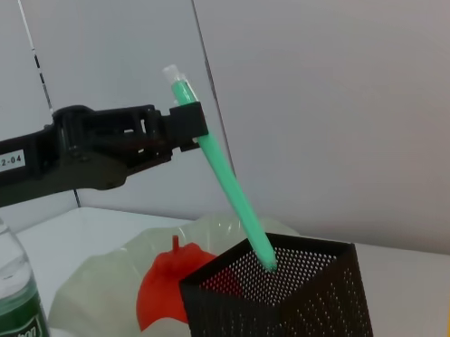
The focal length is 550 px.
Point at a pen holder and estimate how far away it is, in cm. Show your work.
Location: (314, 296)
Opposite edges: (180, 285), (362, 285)
Span in pixels = 362 - 180 = 182 px
Actual span ≈ 9.9 cm
Distance = focal length * actual span / span in pixels = 550 * 9.9 / 182 = 29.9 cm
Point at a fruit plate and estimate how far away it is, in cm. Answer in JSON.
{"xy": [95, 303], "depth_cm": 49.8}
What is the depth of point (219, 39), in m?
0.65
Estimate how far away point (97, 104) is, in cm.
87.4
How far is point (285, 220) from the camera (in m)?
0.65
